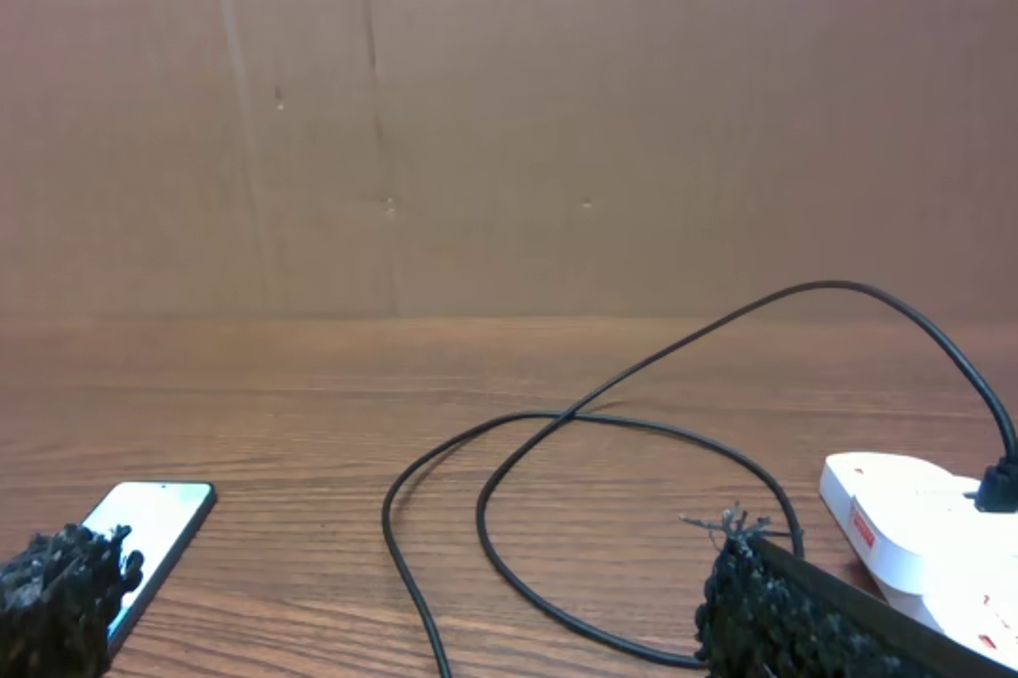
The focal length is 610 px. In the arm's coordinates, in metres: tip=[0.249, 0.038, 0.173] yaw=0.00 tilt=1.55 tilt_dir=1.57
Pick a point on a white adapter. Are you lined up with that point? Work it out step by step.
White adapter: at (943, 552)
Where the gripper would land if lowered vertically: below the image
Offset right in the image ≈ 0.209 m
Offset up in the image ≈ 0.121 m
Image right, in the arm's axes = (cos(yaw), sin(yaw)) = (cos(0.00), sin(0.00)) = (1.000, 0.000)
Image up, in the arm's axes = (-sin(yaw), cos(yaw)) = (0.000, 1.000)
Move = offset right · image right + offset up · image up = 0.209 · (1.000, 0.000) + 0.121 · (0.000, 1.000) = (0.209, 0.121) m
Target = tip + move = (0.249, 0.038) + (0.209, 0.121) = (0.458, 0.159) m
Length of the move = √(0.209² + 0.121²) = 0.241 m
Lined up (within 0.02 m)? 0.241 ≥ 0.02, so no
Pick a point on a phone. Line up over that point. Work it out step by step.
Phone: at (164, 509)
Where the gripper would land if lowered vertically: below the image
Offset right in the image ≈ -0.180 m
Offset up in the image ≈ 0.230 m
Image right, in the arm's axes = (cos(yaw), sin(yaw)) = (cos(0.00), sin(0.00)) = (1.000, 0.000)
Image up, in the arm's axes = (-sin(yaw), cos(yaw)) = (0.000, 1.000)
Move = offset right · image right + offset up · image up = -0.180 · (1.000, 0.000) + 0.230 · (0.000, 1.000) = (-0.180, 0.230) m
Target = tip + move = (0.249, 0.038) + (-0.180, 0.230) = (0.069, 0.268) m
Length of the move = √((-0.180)² + 0.230²) = 0.292 m
Lined up before moving (within 0.02 m)? 0.292 ≥ 0.02, so no
